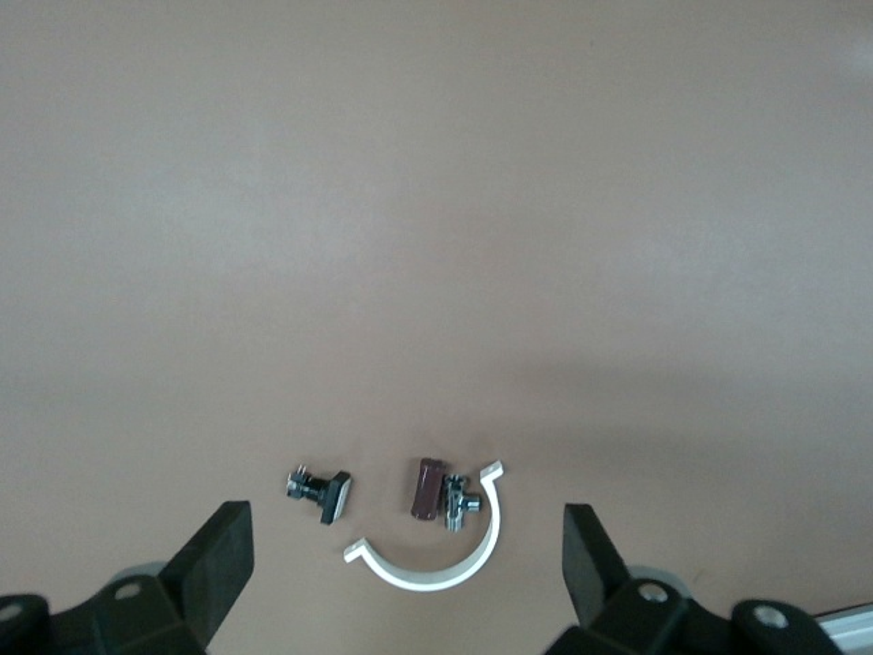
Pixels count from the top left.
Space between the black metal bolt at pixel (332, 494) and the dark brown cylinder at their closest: 7.0cm
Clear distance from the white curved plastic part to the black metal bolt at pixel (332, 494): 3.7cm
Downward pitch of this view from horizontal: 85°
